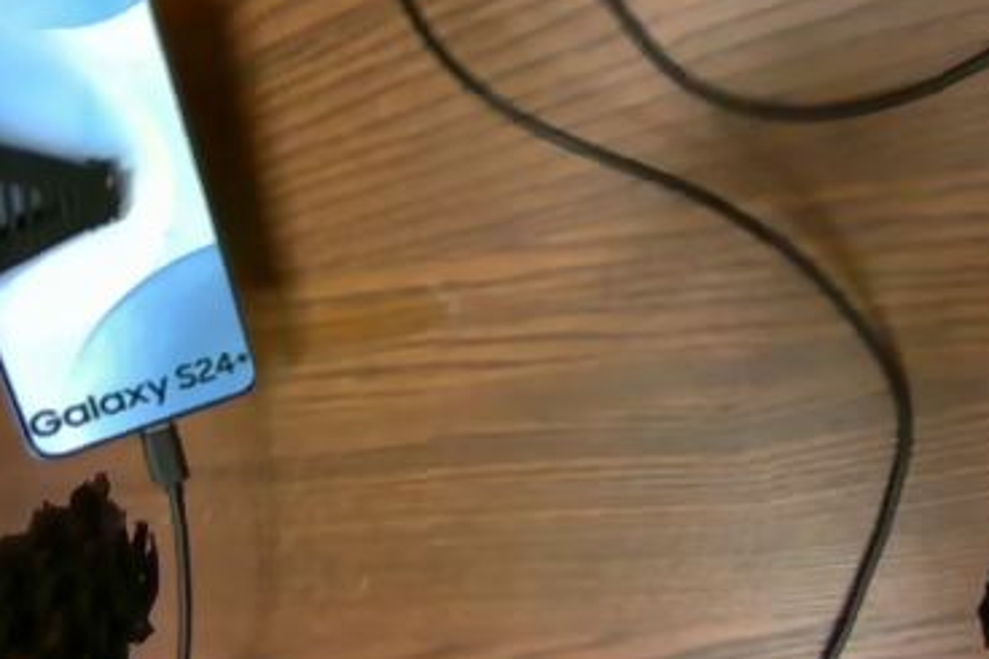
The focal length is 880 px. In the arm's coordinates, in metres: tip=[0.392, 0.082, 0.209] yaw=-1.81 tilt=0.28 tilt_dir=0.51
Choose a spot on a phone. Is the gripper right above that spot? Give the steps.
Phone: at (17, 47)
Going straight down, the gripper lands at: (718, 198)
Gap right in the picture: about -0.209 m
Gap up in the picture: about 0.052 m
Picture right, in the arm's axes = (cos(yaw), sin(yaw)) = (cos(-1.81), sin(-1.81)) = (-0.237, -0.972)
Picture up, in the arm's axes = (-sin(yaw), cos(yaw)) = (0.972, -0.237)
Move = gap right * picture right + gap up * picture up = -0.209 * (-0.237, -0.972) + 0.052 * (0.972, -0.237) = (0.100, 0.191) m
New position = tip + move = (0.392, 0.082) + (0.100, 0.191) = (0.492, 0.273) m
Distance to move = sqrt(0.100^2 + 0.191^2) = 0.216 m
Lined up (within 0.02 m)? 0.216 >= 0.02, so no
